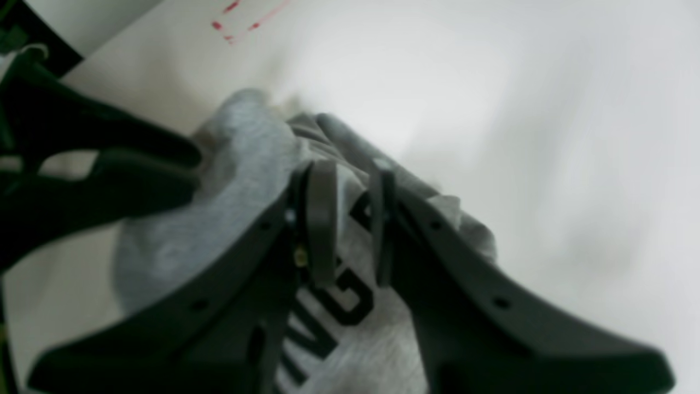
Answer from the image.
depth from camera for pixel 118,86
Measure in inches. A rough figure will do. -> Approximately 15in.
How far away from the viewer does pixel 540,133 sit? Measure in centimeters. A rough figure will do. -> Approximately 22cm.
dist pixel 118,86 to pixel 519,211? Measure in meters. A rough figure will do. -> approx 0.49m
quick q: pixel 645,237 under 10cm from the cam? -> no
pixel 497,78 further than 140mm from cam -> yes
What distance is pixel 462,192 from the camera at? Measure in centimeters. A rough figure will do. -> Approximately 21cm.
